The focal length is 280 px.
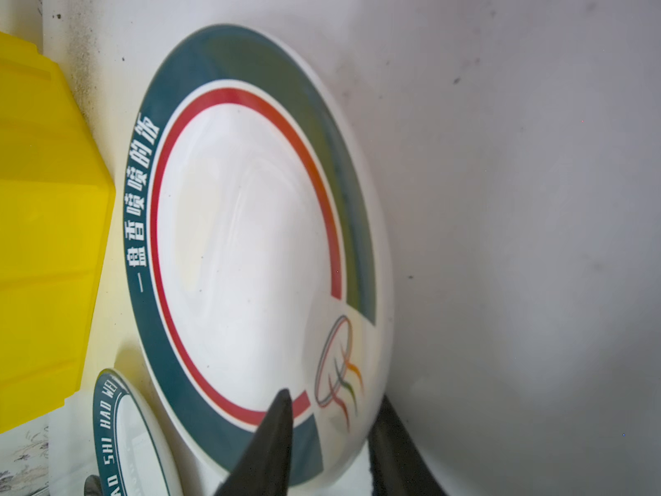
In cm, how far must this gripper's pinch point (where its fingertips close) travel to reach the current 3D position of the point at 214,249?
8.3

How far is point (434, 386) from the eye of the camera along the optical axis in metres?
0.084

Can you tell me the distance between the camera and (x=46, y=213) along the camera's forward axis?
0.645 ft

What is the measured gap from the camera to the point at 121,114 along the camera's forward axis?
0.662 feet

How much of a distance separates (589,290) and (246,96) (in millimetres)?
114

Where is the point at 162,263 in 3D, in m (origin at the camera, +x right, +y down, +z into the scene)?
(-0.101, 0.009, 0.166)

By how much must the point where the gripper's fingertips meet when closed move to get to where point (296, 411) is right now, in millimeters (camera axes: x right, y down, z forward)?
(-10, 8, 11)

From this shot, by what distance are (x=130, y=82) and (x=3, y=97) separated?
11.6cm

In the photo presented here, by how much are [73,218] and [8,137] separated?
61 millimetres

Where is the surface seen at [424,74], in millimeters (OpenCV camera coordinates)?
(25, -44, 75)

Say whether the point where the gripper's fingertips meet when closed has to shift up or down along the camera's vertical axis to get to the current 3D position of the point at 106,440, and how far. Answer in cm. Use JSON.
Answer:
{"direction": "down", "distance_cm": 12.6}

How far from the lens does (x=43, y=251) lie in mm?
215

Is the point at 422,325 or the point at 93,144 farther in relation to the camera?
the point at 93,144

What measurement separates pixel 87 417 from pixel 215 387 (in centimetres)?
37.9

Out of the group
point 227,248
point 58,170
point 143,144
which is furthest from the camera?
point 58,170

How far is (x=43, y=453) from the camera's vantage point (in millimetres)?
671

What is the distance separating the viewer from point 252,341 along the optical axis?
0.406ft

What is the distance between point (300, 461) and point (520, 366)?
0.075 meters

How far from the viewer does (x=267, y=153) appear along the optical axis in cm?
10.3

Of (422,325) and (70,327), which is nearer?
(422,325)

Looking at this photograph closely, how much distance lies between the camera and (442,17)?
71mm

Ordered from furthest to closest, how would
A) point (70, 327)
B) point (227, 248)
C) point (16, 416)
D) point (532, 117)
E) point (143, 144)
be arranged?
point (16, 416) > point (70, 327) > point (143, 144) > point (227, 248) > point (532, 117)

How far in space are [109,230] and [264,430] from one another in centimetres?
25.3

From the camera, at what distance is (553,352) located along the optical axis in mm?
66

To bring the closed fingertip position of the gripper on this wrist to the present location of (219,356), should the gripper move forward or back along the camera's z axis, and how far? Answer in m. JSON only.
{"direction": "forward", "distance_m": 0.047}

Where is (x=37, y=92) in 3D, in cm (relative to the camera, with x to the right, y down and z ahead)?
(-25.5, -12.7, 23.7)

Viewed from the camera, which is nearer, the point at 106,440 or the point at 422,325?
the point at 422,325
